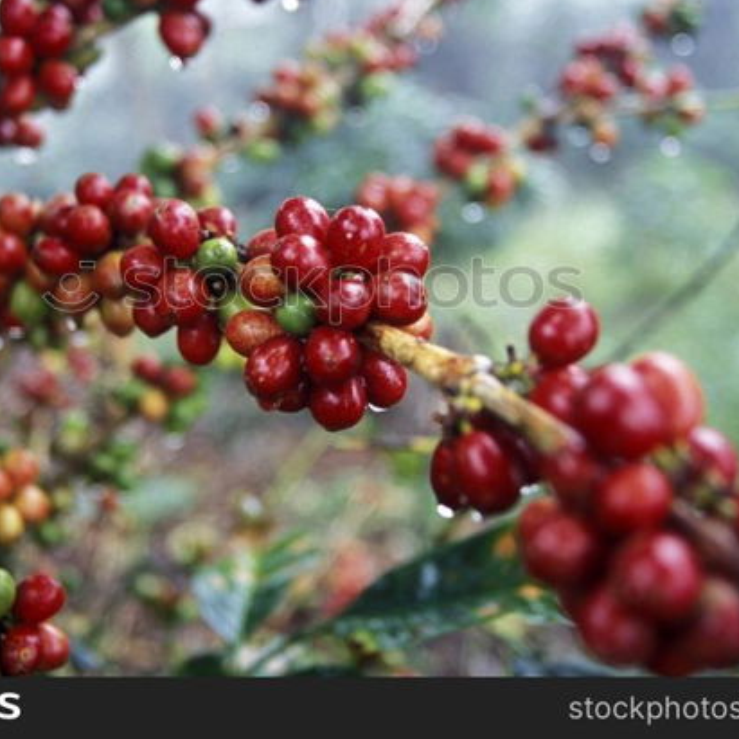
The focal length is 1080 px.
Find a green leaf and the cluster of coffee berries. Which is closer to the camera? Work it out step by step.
Green leaf: at (445, 594), depth ≈ 31.5 cm
Cluster of coffee berries: at (633, 506), depth ≈ 15.0 cm
Compare the depths: 15.0 < 31.5
Closer to the camera: cluster of coffee berries
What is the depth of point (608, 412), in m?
0.155
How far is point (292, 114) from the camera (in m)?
0.444
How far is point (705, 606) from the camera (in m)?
0.147
